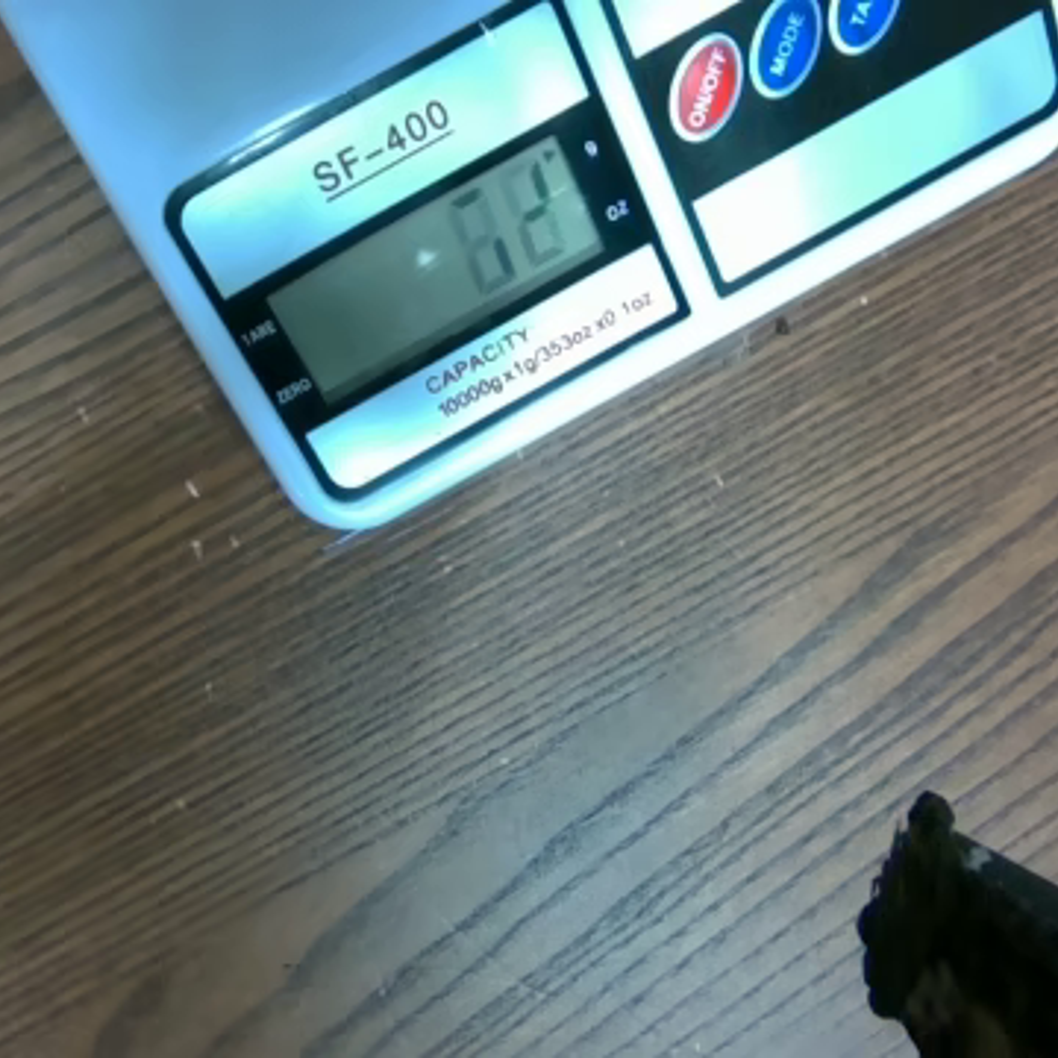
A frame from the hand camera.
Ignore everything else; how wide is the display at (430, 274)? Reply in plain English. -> Roughly 0.8 in.
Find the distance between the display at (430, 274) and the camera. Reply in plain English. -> The depth is 5.9 in.
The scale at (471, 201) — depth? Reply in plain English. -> Depth: 5.8 in.
